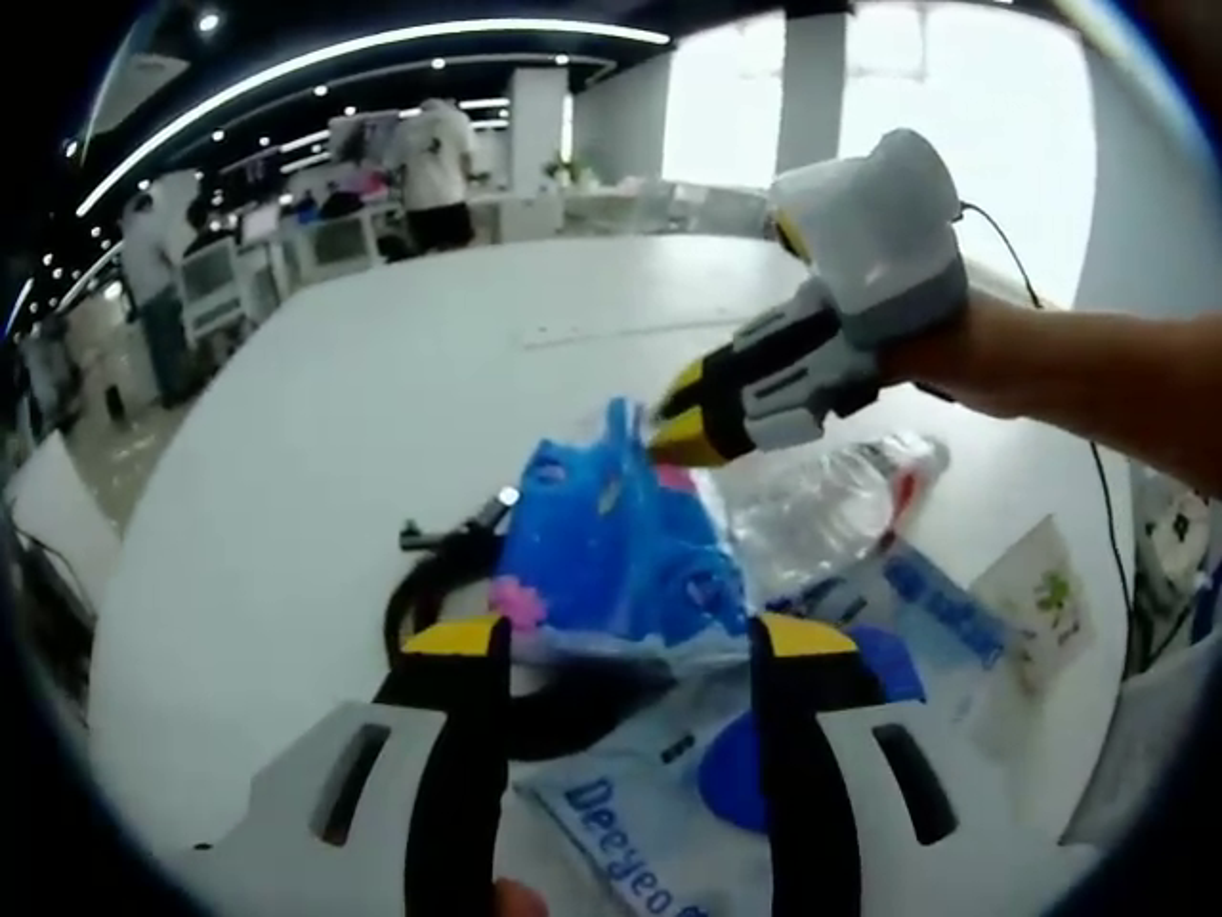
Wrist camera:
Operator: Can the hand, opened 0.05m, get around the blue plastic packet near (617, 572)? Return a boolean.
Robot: false
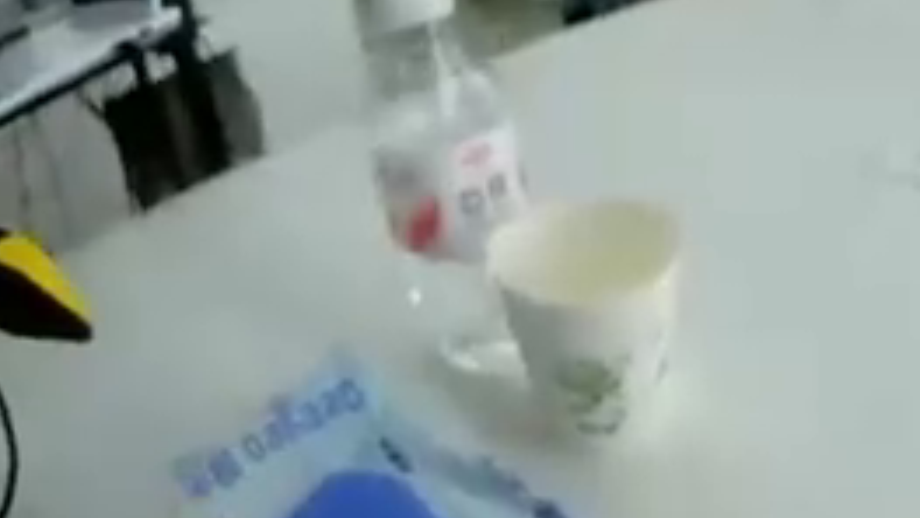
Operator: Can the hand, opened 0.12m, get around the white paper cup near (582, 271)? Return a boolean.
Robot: true
